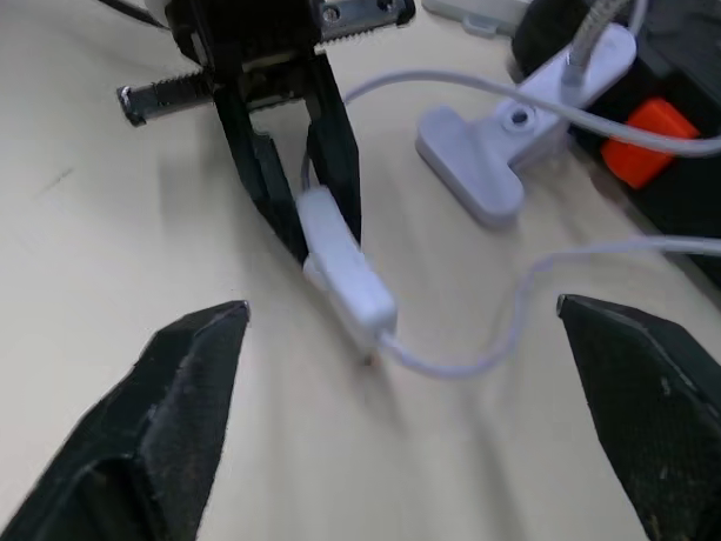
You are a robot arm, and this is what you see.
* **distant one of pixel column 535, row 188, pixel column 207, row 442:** pixel column 535, row 188
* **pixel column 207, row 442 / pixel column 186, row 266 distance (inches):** 5.5
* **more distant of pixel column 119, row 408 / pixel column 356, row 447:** pixel column 356, row 447
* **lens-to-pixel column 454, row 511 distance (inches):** 7.0
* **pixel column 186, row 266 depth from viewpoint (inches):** 8.0
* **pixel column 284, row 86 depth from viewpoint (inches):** 7.4
